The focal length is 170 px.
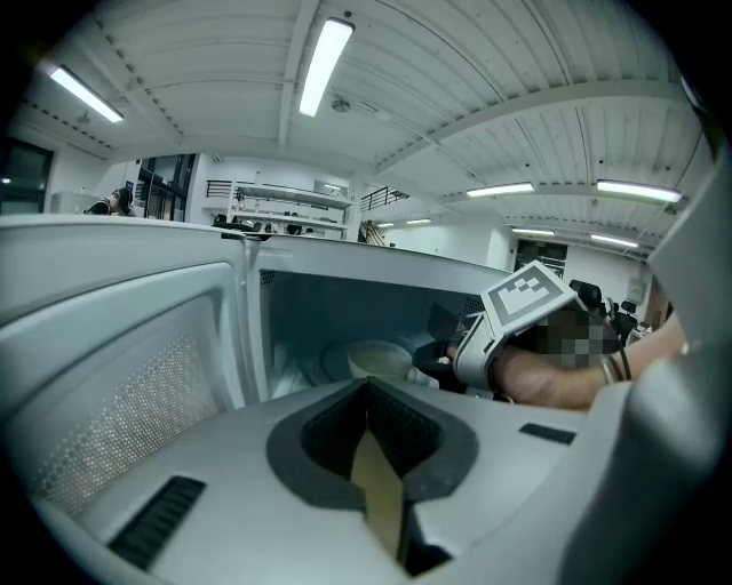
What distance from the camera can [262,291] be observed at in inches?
6.66

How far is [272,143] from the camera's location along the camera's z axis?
2.28 m

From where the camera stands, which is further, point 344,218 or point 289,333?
point 344,218

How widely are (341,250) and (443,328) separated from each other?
0.27 m

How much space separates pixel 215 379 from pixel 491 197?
4.67 meters

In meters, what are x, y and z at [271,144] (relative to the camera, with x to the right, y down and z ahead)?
(-1.663, -2.636, 2.279)

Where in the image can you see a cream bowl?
(376, 359)

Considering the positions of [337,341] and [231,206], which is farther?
[231,206]

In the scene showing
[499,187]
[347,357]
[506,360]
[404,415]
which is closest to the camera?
[404,415]

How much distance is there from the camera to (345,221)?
10.569 feet

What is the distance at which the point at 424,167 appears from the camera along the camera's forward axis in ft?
9.34

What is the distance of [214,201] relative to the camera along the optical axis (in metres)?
3.65

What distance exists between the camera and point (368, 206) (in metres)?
4.85

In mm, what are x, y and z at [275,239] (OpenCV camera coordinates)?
(-86, -51, 151)

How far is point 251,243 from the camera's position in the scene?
0.474ft

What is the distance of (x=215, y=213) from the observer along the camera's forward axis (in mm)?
3800

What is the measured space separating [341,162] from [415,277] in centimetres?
371.5

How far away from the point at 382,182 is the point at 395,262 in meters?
3.95
